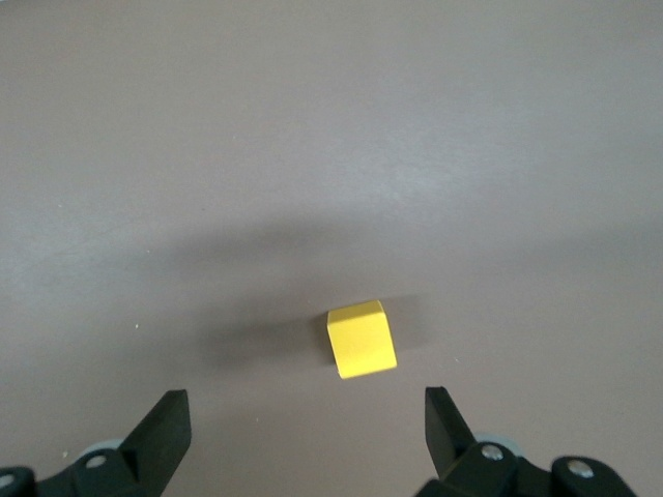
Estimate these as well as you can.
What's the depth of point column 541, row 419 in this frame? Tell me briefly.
Approximately 39.4 cm.
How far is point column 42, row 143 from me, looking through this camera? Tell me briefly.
Point column 42, row 143 sits about 37.1 cm away.
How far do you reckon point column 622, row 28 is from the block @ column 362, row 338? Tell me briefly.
Close to 35.8 cm.
